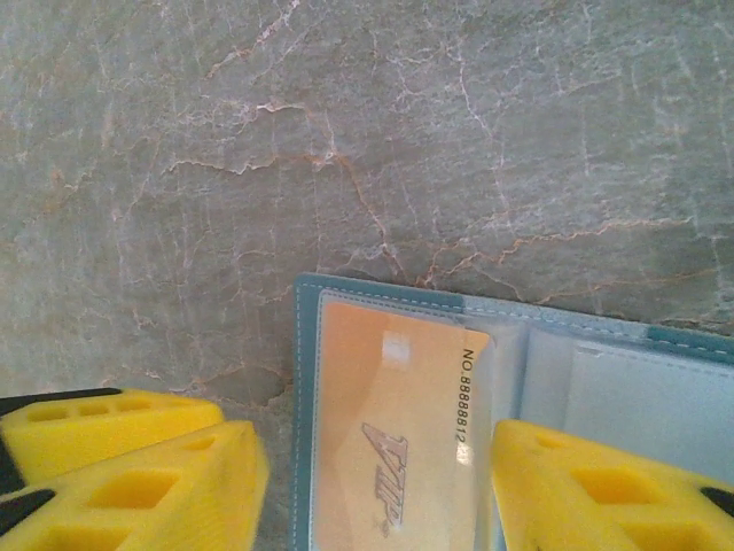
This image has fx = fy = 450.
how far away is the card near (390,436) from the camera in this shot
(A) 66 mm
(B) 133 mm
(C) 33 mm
B
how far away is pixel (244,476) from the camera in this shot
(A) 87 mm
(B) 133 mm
A
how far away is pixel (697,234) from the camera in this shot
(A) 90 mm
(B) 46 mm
A
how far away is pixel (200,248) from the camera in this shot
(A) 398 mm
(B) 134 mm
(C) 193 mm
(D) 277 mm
C
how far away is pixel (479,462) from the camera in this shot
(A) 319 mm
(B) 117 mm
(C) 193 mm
B
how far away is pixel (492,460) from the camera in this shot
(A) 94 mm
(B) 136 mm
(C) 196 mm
A
